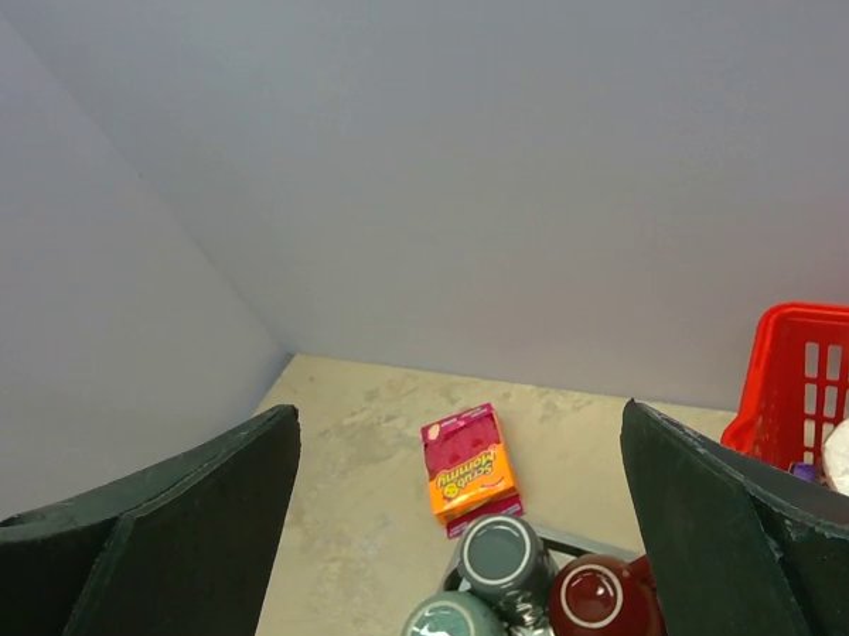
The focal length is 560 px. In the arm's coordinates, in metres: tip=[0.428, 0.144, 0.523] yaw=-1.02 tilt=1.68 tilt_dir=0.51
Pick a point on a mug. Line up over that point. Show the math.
Mug: pixel (507, 566)
Spot straight below the gripper: below the picture
Error right in the picture ≈ -0.101 m
Error up in the picture ≈ 0.153 m
Picture right, in the arm's axes = (cos(yaw), sin(yaw)) = (cos(-1.02), sin(-1.02)) = (0.523, -0.852)
Picture up, in the arm's axes = (-sin(yaw), cos(yaw)) = (0.852, 0.523)
Move = error right × picture right + error up × picture up = -0.101 × (0.523, -0.852) + 0.153 × (0.852, 0.523) = (0.078, 0.166) m
Goal = tip + move = (0.428, 0.144) + (0.078, 0.166) = (0.506, 0.310) m
Distance to move = √(0.078² + 0.166²) = 0.183 m
Already lined up (within 0.02 m)? 0.183 ≥ 0.02, so no
